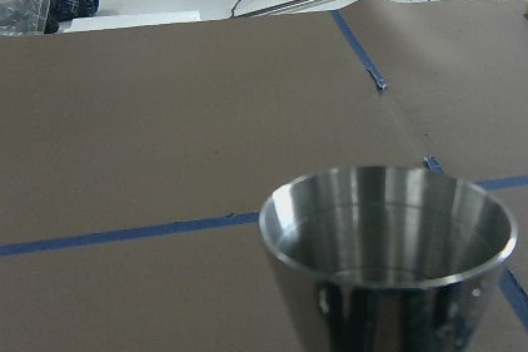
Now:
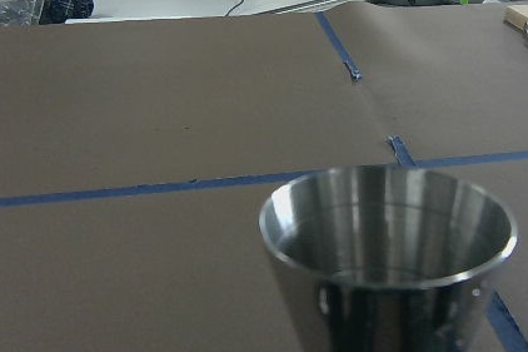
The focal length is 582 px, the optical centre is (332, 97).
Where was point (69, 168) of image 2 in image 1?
[101, 203]
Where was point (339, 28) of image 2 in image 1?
[358, 29]
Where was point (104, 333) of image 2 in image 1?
out of view
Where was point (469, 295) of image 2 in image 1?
on the gripper
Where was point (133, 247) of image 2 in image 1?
[178, 296]
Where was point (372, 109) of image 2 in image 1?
[402, 124]
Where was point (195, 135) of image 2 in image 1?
[226, 161]
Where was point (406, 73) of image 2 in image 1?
[432, 80]
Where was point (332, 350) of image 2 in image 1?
on the gripper
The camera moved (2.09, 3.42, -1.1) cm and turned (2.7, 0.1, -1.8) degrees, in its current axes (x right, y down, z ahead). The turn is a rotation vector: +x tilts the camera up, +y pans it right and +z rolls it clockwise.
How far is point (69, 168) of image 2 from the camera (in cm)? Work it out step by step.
Match in image 1: (101, 203)
Lens distortion: small
Without the rotation = (101, 203) rotated by (-2.7, -0.1, 1.8) degrees = (94, 224)
Disparity in y = 224 - 168 = 56 px
Pixels from centre = 224 - 97 = 127 px
Depth = (focal length · move down - pixels from centre · move ahead) / disparity = (582 · 3.42 - 127 · (-1.1)) / 56 = (1990.44 - (-139.7)) / 56 = 2130.14 / 56 = 38.0 cm
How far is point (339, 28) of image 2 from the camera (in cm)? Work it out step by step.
Match in image 1: (358, 29)
Lens distortion: small
Without the rotation = (358, 29) rotated by (-2.7, -0.1, 1.8) degrees = (359, 57)
Disparity in y = 57 - 28 = 29 px
Pixels from centre = 57 - 97 = -40 px
Depth = (focal length · move down - pixels from centre · move ahead) / disparity = (582 · 3.42 - (-40) · (-1.1)) / 29 = (1990.44 - 44) / 29 = 1946.44 / 29 = 67.1 cm
